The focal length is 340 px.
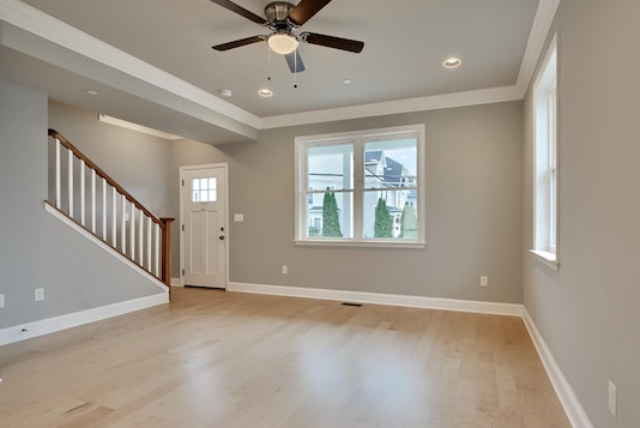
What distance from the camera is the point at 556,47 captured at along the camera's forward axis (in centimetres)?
229

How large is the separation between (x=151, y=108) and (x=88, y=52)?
87cm

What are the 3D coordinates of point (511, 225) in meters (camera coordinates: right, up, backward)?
(2.33, -0.15, -4.02)

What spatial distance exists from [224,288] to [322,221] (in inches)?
83.4

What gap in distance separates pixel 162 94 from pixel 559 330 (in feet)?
14.1

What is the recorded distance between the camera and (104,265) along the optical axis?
428 cm

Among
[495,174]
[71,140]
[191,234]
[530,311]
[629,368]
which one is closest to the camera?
[629,368]

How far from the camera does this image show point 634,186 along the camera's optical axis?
1.18m

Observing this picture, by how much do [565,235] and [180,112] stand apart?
403 centimetres

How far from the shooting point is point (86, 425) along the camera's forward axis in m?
1.96

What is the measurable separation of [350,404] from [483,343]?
1.67 meters

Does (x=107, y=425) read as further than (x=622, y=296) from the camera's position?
Yes

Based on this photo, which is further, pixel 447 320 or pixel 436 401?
pixel 447 320

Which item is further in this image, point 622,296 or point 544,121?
point 544,121

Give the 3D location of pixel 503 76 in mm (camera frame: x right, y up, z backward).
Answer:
(2036, 1516, -3694)

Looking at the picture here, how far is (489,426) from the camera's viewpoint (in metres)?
1.82

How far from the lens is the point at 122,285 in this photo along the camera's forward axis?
4.47 m

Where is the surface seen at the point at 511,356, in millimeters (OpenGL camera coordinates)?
(1629, -1215, -2784)

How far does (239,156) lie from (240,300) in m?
2.32

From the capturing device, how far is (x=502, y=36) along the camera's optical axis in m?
2.91

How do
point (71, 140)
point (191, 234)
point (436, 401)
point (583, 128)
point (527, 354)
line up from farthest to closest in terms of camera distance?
1. point (191, 234)
2. point (71, 140)
3. point (527, 354)
4. point (436, 401)
5. point (583, 128)

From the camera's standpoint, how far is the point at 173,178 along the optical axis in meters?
6.54

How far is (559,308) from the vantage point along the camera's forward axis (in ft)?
7.23
